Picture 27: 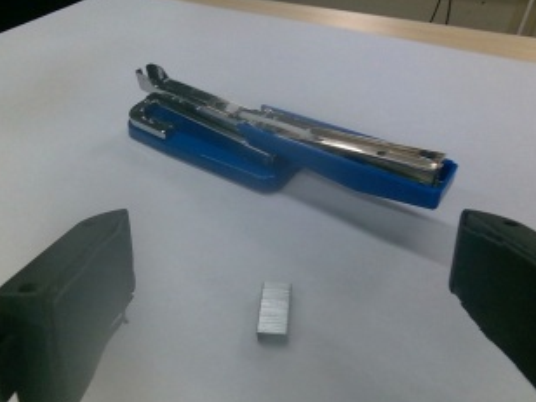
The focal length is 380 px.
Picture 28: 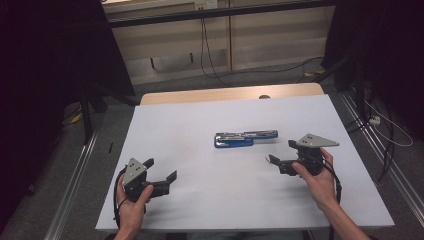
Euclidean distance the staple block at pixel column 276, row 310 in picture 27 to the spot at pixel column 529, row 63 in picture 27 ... 285 mm
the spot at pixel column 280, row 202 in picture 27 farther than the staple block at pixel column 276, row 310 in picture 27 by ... 53 mm
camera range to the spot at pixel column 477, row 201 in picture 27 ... 202 mm
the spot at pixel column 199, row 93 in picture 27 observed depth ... 244 mm
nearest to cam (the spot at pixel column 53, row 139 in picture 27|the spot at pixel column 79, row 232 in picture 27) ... The spot at pixel column 79, row 232 in picture 27
